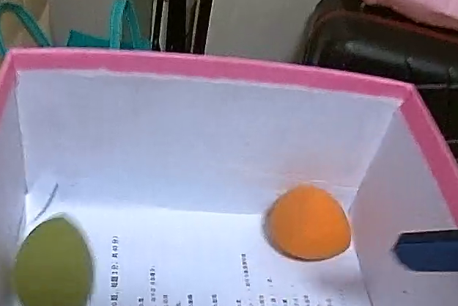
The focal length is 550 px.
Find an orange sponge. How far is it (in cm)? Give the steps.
Position in the image: (308, 224)
Opposite edges: (273, 244), (341, 207)
Size in pixels = sqrt((341 - 273)^2 + (244 - 207)^2) = 77 px
True size: about 4.5 cm
Depth = focal length * true size / size in pixels = 550 * 4.5 / 77 = 32.1 cm
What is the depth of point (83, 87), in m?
0.251
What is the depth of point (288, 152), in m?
0.294
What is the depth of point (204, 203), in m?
0.321
